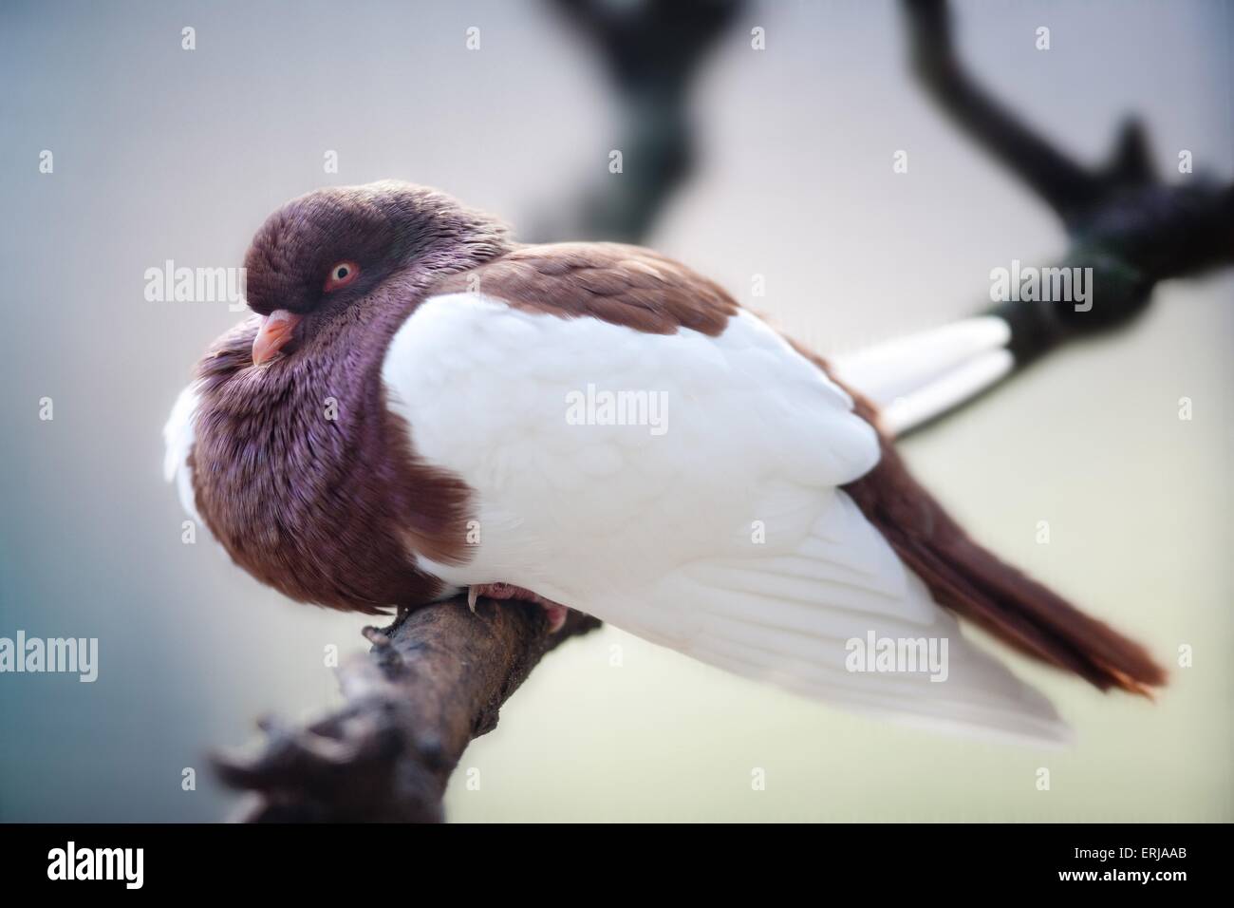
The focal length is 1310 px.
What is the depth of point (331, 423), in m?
0.37
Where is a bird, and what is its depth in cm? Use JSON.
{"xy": [608, 463], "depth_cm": 36.3}
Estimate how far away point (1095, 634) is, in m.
0.40
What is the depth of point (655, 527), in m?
0.37
